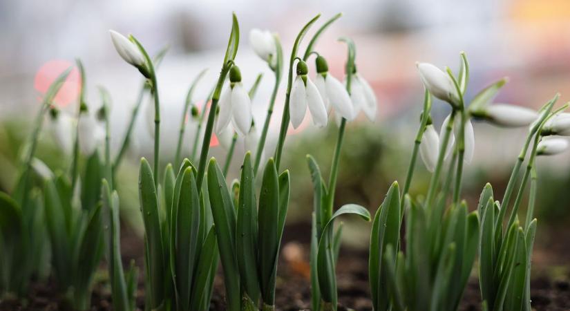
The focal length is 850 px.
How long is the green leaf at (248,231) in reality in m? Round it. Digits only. 0.05
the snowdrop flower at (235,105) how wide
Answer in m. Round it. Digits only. 0.01
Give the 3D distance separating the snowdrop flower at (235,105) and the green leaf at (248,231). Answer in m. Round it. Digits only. 0.05
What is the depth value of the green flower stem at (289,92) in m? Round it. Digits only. 0.31
